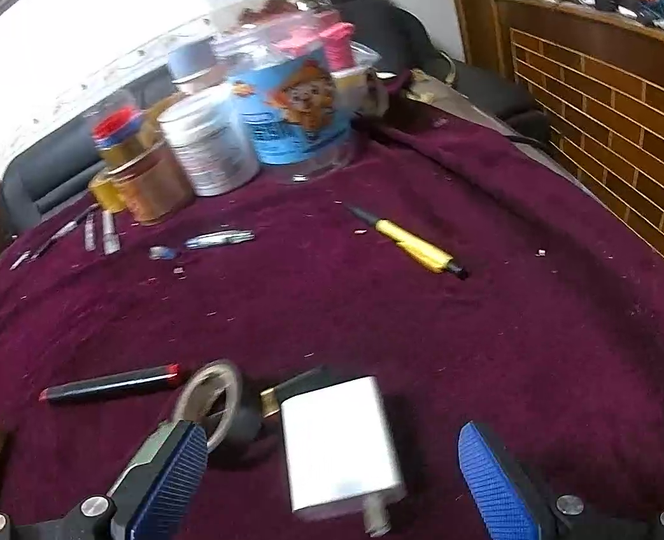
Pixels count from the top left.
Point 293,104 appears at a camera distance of 33.1 cm.
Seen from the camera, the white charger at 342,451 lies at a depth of 15.4 cm.
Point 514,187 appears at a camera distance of 26.1 cm.
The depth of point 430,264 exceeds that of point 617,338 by 7.7 cm.
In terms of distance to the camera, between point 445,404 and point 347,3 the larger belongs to point 347,3.
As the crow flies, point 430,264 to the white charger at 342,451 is 14.1 cm.
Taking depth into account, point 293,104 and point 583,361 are 30.1 cm apart.
